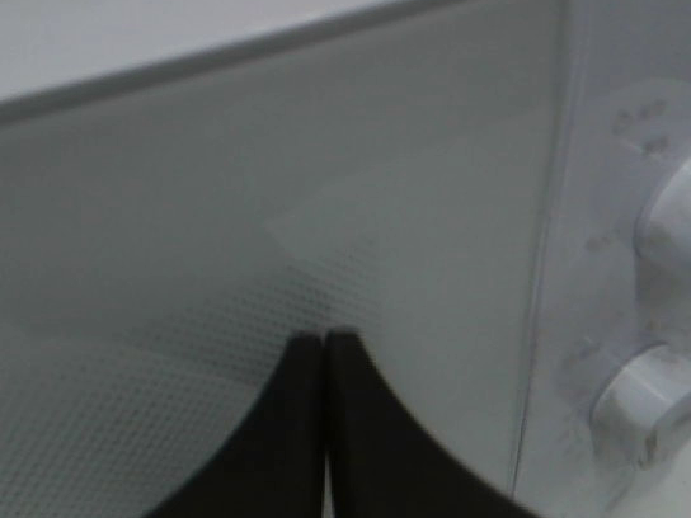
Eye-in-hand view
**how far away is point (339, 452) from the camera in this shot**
8.9 cm, roughly.

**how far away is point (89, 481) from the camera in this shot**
11.4 cm, roughly.

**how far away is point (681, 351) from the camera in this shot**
21.9 cm, roughly.

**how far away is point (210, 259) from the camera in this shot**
10.2 cm, roughly.

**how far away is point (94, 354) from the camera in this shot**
10.0 cm, roughly.

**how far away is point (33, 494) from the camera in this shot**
10.9 cm, roughly.

